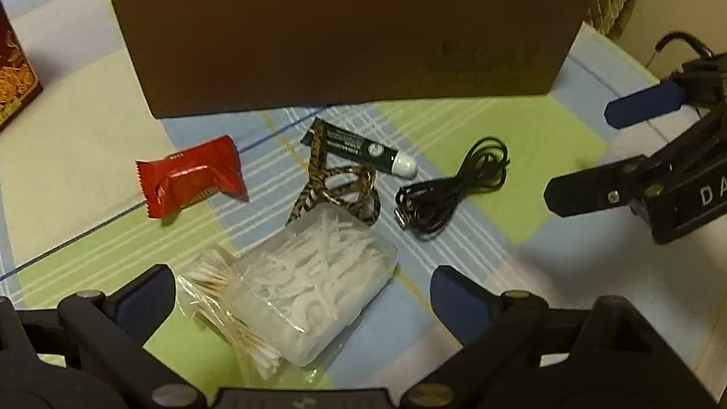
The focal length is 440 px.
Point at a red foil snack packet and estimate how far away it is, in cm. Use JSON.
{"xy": [192, 174], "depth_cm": 26.8}
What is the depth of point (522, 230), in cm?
26.5
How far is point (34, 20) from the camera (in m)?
0.421
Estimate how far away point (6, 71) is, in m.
0.299
